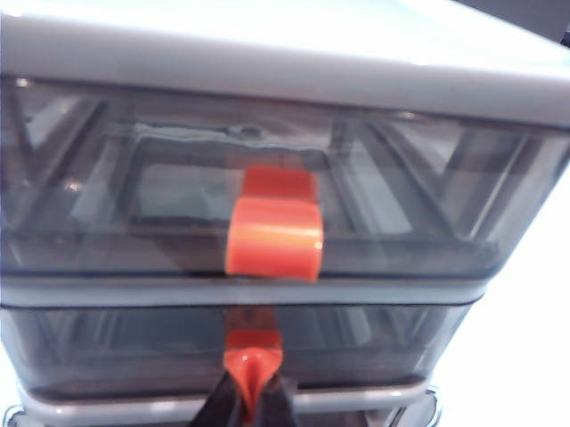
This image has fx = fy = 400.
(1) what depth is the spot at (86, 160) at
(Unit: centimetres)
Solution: 7.0 cm
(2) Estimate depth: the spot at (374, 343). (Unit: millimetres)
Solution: 112 mm
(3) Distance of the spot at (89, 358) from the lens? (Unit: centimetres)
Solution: 10.2 cm
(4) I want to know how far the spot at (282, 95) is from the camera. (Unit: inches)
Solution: 2.6 in
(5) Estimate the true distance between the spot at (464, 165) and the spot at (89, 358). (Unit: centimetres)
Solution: 9.8 cm
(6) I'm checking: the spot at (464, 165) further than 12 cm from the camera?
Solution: no
